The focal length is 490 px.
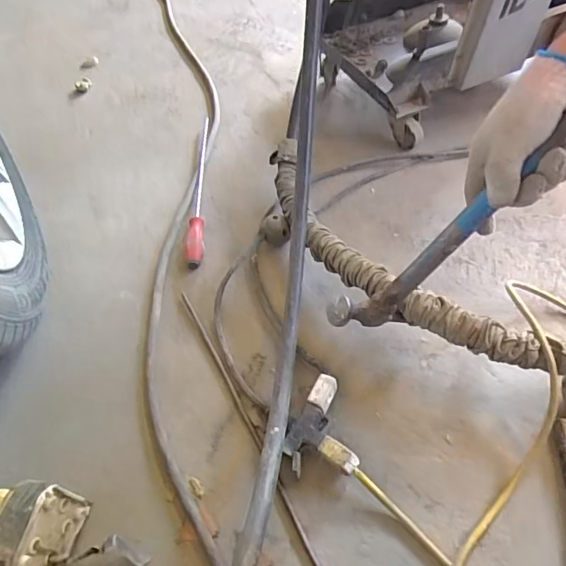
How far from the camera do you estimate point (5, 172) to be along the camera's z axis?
70.4 cm

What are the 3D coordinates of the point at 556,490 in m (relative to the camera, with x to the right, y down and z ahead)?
(0.267, 0.202, 0.473)

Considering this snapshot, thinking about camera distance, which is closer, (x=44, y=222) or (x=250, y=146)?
(x=44, y=222)

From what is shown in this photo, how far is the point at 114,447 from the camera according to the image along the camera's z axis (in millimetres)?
539

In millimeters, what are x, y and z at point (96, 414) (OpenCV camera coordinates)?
(-219, 155, 570)

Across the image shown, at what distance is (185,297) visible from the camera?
673 millimetres

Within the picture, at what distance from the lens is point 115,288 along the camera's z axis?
703mm

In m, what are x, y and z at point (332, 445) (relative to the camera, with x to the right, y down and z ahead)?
(0.051, 0.167, 0.496)

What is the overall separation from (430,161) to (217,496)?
625mm

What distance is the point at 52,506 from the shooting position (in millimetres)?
457

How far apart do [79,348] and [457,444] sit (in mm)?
477

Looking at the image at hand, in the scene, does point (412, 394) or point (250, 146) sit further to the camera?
point (250, 146)

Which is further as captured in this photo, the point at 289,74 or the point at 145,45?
the point at 145,45

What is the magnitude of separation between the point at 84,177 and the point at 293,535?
0.695 m

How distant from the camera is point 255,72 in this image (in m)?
1.100

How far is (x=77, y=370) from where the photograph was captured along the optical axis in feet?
2.019

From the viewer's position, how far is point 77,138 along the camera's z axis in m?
0.959

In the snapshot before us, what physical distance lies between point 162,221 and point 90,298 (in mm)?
162

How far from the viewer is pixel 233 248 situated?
2.395ft

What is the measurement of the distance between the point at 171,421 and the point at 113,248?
1.079ft

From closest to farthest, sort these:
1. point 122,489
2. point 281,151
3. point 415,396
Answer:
point 122,489
point 415,396
point 281,151

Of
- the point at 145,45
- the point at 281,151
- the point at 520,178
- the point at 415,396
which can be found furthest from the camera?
the point at 145,45

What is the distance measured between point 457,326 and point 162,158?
635mm
